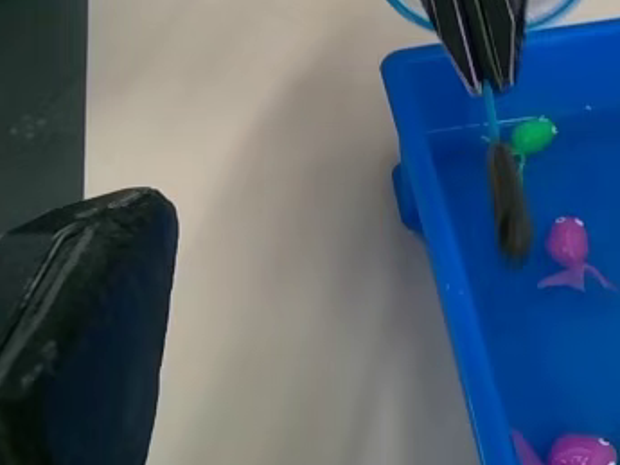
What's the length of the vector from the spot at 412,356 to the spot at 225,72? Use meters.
0.229
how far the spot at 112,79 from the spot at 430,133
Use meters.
0.218
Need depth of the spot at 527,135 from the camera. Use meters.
0.331
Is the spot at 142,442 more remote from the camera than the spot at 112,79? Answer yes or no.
No
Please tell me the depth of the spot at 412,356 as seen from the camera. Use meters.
0.293
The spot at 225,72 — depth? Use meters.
0.437
